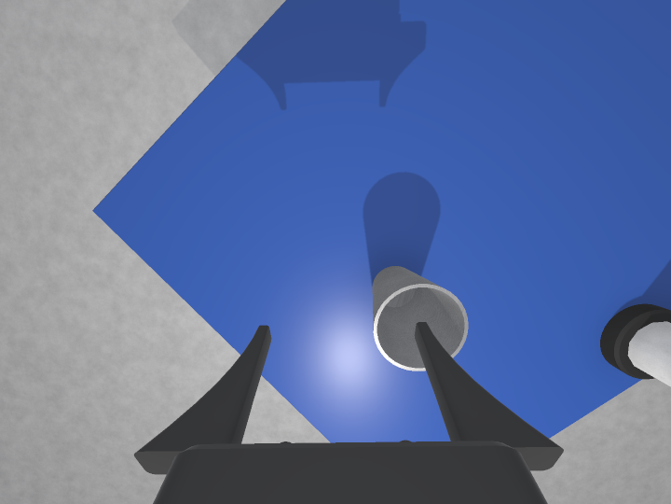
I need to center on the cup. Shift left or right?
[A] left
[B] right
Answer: B
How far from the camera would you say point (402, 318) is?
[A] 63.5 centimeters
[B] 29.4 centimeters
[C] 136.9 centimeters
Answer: B
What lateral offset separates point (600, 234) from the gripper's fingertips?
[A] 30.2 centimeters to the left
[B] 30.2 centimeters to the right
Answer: B
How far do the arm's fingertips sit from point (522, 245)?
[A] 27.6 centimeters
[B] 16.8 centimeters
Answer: A
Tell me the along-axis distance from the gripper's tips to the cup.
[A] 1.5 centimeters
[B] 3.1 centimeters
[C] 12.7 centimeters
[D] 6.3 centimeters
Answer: C
